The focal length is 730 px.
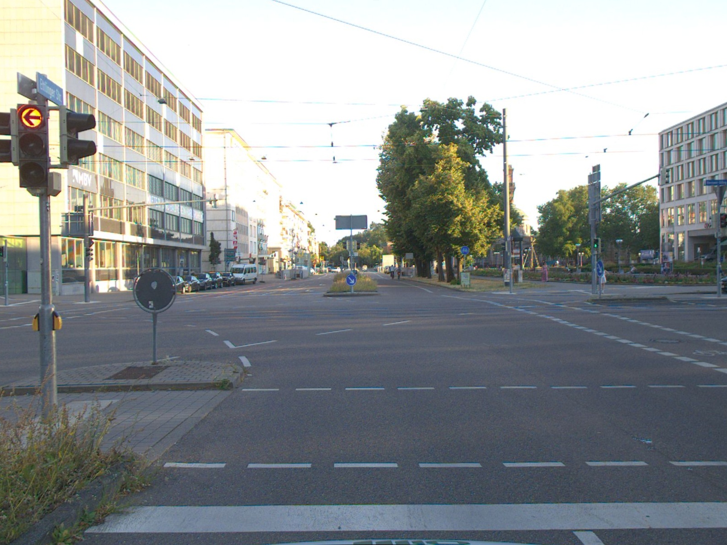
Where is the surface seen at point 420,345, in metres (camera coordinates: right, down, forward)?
(1.17, 1.42, 14.91)

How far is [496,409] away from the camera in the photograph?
8.29 meters

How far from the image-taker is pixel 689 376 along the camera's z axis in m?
10.8

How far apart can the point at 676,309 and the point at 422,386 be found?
15256 mm

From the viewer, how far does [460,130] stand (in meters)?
70.9

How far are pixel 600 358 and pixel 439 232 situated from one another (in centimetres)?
4891

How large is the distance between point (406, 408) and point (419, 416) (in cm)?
53

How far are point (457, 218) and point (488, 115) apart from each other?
15057 mm

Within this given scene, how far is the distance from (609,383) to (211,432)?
582cm

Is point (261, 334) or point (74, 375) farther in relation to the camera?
point (261, 334)

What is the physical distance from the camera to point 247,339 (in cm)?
1648

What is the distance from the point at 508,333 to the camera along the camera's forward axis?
1729 centimetres

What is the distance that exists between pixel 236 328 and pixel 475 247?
4094 centimetres

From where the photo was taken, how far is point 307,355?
1339 centimetres

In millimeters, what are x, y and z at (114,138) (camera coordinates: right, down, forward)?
(-21785, -11142, 64329)

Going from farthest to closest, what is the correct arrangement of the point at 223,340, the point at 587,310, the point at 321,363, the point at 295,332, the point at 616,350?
1. the point at 587,310
2. the point at 295,332
3. the point at 223,340
4. the point at 616,350
5. the point at 321,363

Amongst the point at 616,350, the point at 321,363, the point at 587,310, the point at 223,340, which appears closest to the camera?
the point at 321,363

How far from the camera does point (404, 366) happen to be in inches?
473

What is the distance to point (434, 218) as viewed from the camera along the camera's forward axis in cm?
5966

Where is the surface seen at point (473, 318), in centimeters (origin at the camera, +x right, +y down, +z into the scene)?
(316, 125, 2106)

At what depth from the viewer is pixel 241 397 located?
9265 millimetres

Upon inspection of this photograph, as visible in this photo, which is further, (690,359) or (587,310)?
(587,310)

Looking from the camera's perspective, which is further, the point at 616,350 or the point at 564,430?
the point at 616,350
